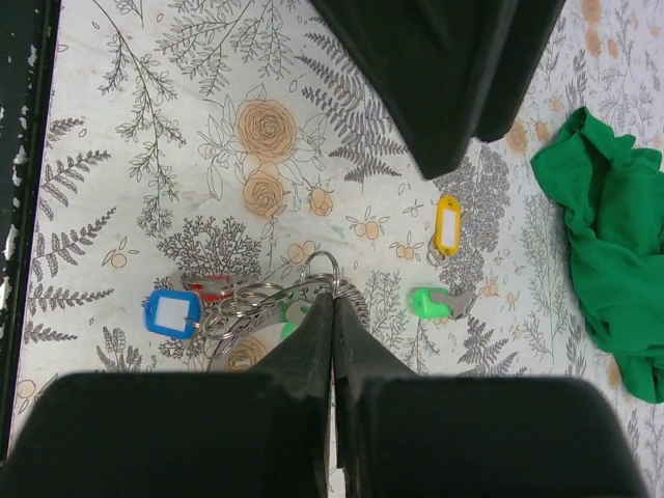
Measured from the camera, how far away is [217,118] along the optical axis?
237 millimetres

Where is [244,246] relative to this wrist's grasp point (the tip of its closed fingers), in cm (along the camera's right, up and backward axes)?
(-5.4, 2.3, -9.4)

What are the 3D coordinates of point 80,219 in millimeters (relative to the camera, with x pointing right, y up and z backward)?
(-129, 17, -204)

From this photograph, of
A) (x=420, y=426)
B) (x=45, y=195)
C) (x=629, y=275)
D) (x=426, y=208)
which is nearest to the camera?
(x=420, y=426)

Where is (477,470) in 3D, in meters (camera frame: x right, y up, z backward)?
(0.010, -0.016, -0.030)

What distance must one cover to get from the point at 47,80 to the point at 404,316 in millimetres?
255

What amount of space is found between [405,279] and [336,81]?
148mm

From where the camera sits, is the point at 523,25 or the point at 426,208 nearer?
the point at 523,25

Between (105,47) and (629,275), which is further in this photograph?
(629,275)

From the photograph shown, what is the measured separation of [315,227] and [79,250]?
13.3 cm

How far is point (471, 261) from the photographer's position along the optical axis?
0.333 m

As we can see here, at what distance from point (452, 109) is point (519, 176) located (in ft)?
0.971

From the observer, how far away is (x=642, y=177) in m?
0.361

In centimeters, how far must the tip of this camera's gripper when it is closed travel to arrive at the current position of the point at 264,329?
11.1

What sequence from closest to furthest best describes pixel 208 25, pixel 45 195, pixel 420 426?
1. pixel 420 426
2. pixel 45 195
3. pixel 208 25

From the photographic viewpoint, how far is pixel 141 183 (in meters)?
0.218

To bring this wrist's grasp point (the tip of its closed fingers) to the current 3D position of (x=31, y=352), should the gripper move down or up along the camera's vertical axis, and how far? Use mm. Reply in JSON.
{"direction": "down", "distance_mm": 29}

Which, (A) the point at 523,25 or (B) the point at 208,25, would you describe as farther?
(B) the point at 208,25

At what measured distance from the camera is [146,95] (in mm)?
220

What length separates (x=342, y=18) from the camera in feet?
0.349

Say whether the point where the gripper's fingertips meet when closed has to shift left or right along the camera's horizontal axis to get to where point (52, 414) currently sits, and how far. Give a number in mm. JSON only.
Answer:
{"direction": "left", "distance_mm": 22}

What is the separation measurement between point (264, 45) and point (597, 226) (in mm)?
343

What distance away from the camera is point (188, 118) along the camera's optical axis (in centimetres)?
23.0

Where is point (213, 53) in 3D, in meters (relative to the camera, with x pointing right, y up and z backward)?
(-0.072, 0.118, -0.237)

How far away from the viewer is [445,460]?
30 mm

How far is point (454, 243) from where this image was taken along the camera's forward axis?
1.041ft

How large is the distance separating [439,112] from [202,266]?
169 millimetres
